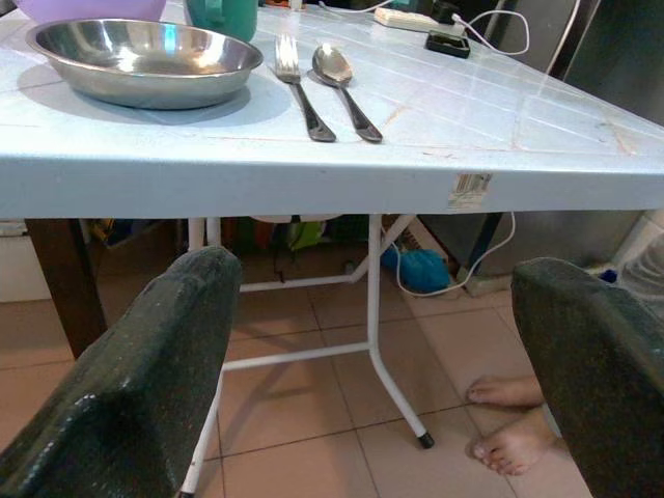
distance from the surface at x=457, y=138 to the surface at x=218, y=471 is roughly 78.0 cm
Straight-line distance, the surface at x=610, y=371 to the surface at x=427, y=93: 45.7 cm.
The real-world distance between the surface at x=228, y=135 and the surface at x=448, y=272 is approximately 120.5 cm.
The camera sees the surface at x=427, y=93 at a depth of 47.9 cm.
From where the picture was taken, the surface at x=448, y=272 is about 139.8 cm away.
